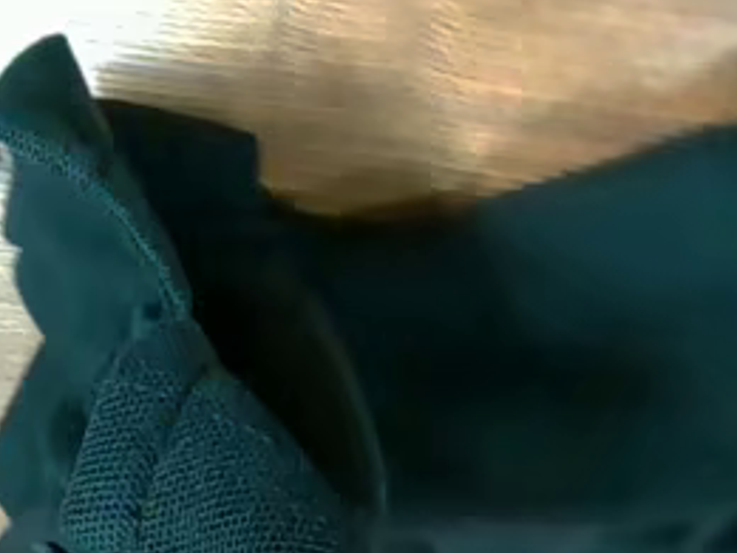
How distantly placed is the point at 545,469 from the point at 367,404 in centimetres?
5.2

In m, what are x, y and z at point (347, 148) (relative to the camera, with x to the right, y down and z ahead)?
(-0.006, -0.035, 0.253)

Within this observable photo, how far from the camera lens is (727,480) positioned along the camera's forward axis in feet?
0.829

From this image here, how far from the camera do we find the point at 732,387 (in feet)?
0.824

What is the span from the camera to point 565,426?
25.4 cm

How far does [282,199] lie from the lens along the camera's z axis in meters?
0.256

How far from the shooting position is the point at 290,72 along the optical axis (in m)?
0.247

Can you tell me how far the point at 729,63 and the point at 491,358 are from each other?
10.2cm

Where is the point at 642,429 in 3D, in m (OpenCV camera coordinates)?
(0.075, 0.042, 0.253)

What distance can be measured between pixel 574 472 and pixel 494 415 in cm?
2.7

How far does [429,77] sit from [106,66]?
0.086m

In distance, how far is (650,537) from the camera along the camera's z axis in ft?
0.851

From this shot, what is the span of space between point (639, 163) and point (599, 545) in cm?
10.7

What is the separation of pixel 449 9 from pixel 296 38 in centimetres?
4.1

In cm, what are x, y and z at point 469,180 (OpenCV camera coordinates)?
(2.8, -2.7, 25.7)

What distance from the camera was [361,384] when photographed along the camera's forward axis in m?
0.254

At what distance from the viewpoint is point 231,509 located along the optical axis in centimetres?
8.9

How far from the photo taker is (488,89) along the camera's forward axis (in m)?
0.250
